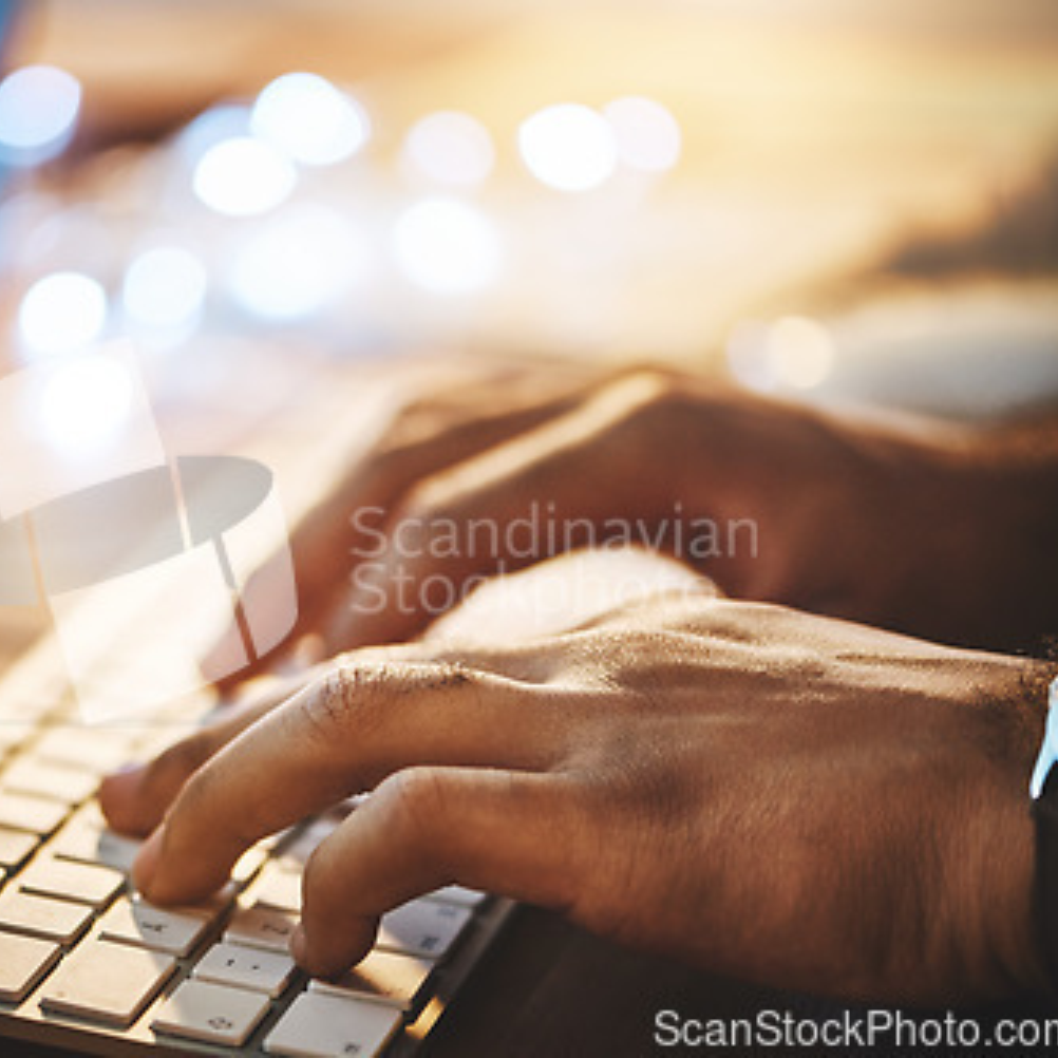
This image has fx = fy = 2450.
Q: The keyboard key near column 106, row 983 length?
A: 1.7 cm.
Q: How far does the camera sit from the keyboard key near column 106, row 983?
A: 30.4 cm.
